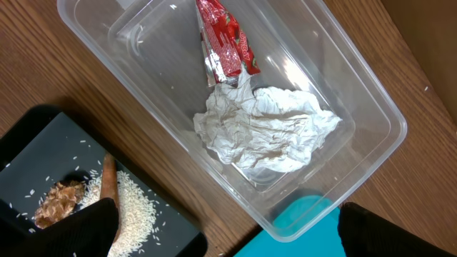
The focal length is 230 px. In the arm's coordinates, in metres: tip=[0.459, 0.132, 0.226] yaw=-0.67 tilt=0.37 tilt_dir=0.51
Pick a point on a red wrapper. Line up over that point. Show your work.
Red wrapper: at (227, 51)
Going straight down, the gripper lands at: (206, 139)
Offset right in the picture: about 0.025 m
Offset up in the picture: about 0.105 m
Picture right, in the arm's axes = (cos(yaw), sin(yaw)) = (cos(-0.67), sin(-0.67)) = (0.784, -0.621)
Picture up, in the arm's axes = (-sin(yaw), cos(yaw)) = (0.621, 0.784)
Move = offset right * picture right + offset up * picture up = 0.025 * (0.784, -0.621) + 0.105 * (0.621, 0.784) = (0.085, 0.067) m
New position = tip + move = (0.459, 0.132) + (0.085, 0.067) = (0.544, 0.199) m
Distance to move = sqrt(0.085^2 + 0.067^2) = 0.108 m
Already lined up (within 0.02 m)? 0.108 >= 0.02, so no
